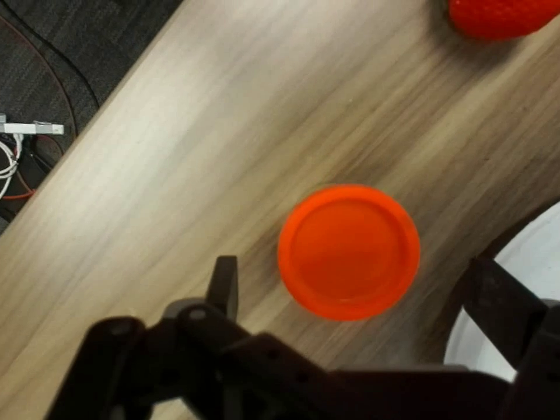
depth from camera for the orange lid located at 329,233
A rough figure will do. Answer in a sentence.
It's roughly 16cm from the lens.
For this image, determine the depth of the surface at 299,365. A rough figure will do. Answer in a sentence.
It's 9cm away.
For this image, is the camera closer to the surface at 126,335 or not, when compared with the surface at 325,325? Yes or no?
yes
How far is it from the orange lid located at 329,233 over to the surface at 30,163? A rough figure will do. Answer in a sentence.
My estimate is 135cm.
Is the surface at 30,163 less than 90cm from the camera? Yes or no?
no
